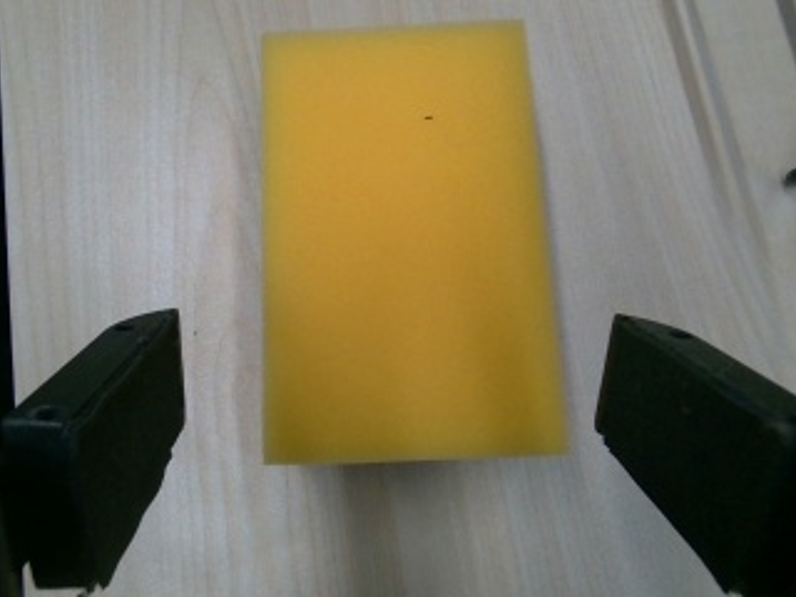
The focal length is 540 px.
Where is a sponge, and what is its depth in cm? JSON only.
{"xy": [409, 237], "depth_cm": 13.0}
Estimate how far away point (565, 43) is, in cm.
17.3
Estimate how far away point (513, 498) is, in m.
0.152
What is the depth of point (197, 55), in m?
0.179
